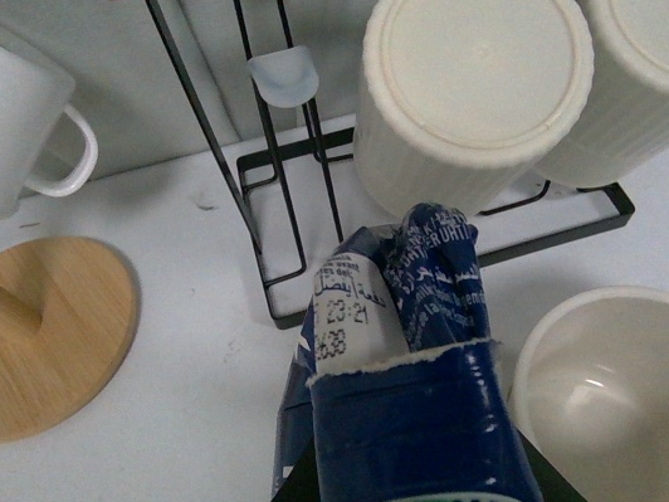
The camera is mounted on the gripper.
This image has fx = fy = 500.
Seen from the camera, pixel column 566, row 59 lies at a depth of 16 centimetres.
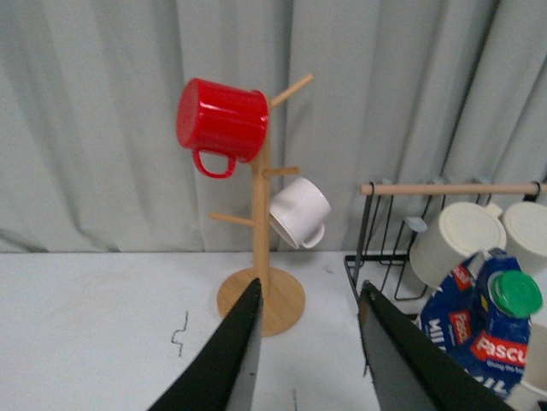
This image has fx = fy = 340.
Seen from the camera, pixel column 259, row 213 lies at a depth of 40 centimetres.
